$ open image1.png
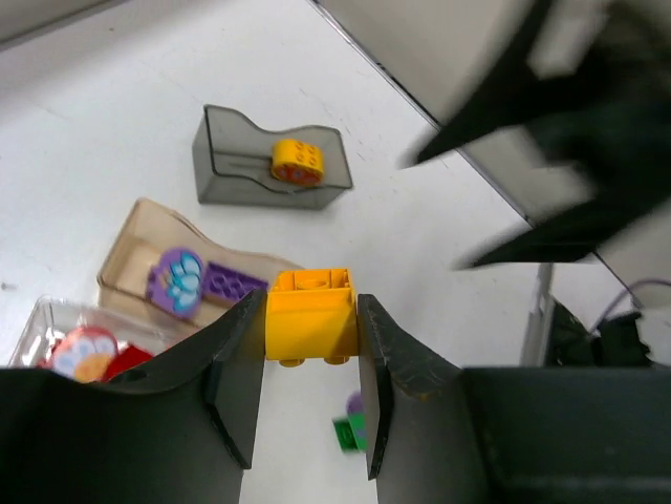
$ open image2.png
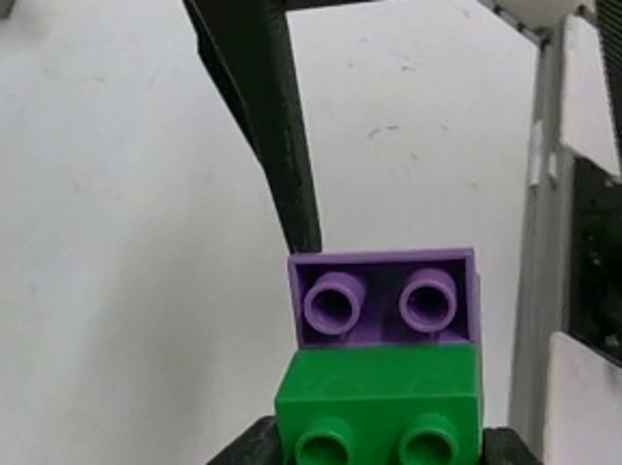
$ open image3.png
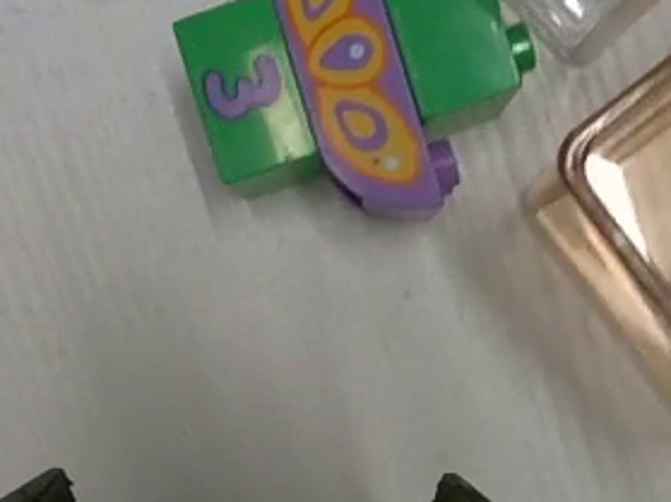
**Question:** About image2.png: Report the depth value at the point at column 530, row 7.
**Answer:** 87.8 centimetres.

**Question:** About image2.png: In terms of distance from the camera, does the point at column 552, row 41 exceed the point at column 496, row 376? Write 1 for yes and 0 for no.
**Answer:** 1

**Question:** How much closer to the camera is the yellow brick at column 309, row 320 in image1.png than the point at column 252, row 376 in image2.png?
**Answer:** 32.1 centimetres.

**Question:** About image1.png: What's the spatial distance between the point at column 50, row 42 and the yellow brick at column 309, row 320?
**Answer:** 45.1 centimetres.

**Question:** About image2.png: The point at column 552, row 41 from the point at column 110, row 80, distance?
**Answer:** 51.2 centimetres.

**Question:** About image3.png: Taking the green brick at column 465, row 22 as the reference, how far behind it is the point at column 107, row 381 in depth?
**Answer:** 3.1 centimetres.

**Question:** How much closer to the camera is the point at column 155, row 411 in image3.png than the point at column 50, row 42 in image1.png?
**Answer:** 20.0 centimetres.

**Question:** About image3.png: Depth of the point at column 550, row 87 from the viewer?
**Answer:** 20.8 centimetres.

